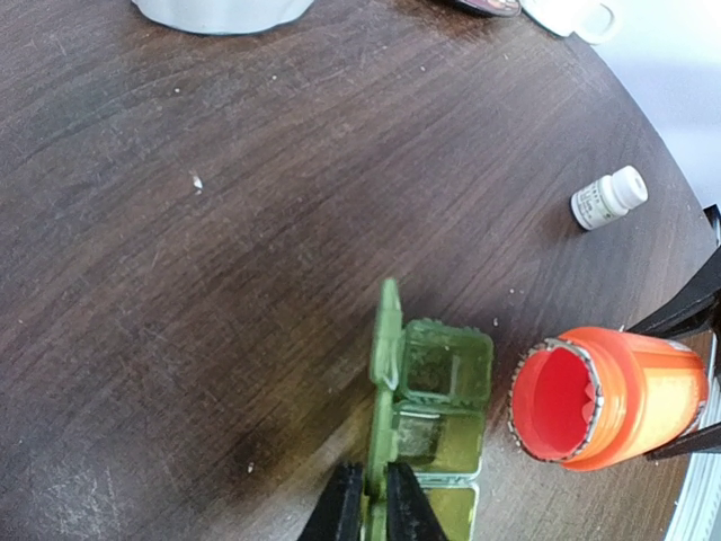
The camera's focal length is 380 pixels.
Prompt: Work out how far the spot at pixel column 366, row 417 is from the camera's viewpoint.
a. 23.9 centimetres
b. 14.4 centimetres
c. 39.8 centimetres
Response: b

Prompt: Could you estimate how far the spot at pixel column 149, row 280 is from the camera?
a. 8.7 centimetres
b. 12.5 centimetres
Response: b

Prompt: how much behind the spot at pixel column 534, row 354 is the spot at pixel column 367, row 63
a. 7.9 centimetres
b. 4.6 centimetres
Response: a

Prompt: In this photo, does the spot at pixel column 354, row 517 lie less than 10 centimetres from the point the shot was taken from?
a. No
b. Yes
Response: b

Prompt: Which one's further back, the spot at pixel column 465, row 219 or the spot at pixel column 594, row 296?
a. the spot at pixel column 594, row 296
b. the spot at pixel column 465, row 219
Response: a

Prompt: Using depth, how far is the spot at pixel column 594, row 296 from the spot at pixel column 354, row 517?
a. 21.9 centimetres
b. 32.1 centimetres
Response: a

